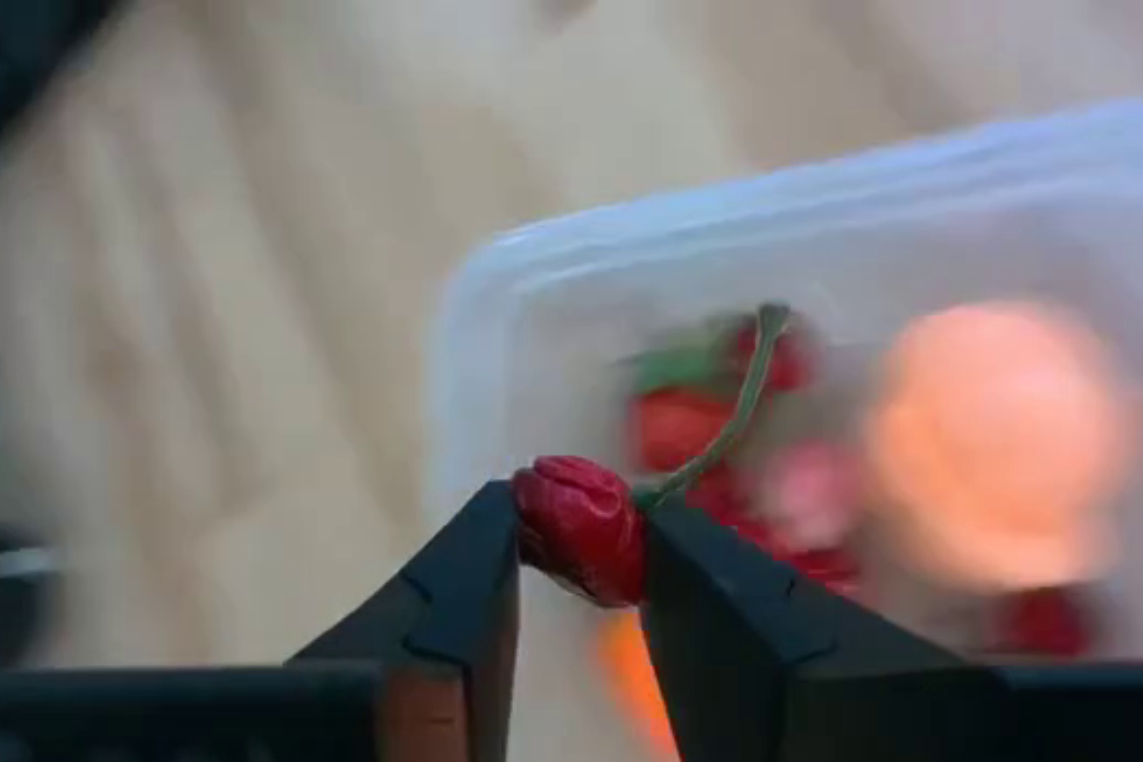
would the small pink wrinkled berry seen at column 813, row 493 be more than 1 centimetre across
Yes.
